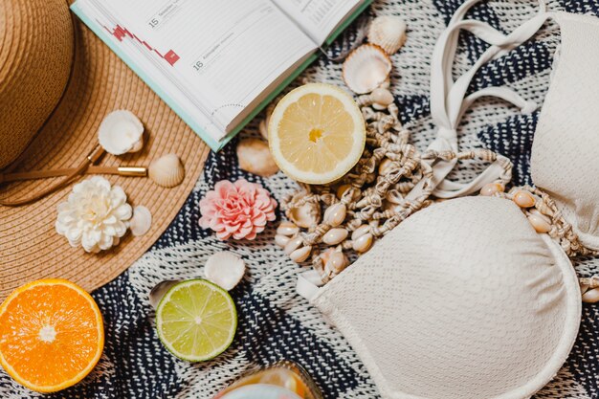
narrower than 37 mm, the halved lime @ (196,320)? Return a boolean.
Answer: false
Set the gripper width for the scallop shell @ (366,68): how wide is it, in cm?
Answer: about 3.2 cm
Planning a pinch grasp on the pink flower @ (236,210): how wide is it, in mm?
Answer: about 47 mm
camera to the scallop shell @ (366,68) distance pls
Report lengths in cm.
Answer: about 53.4 cm
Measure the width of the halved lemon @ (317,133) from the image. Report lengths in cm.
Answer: about 6.0 cm
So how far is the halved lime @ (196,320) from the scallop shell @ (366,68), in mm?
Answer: about 190 mm
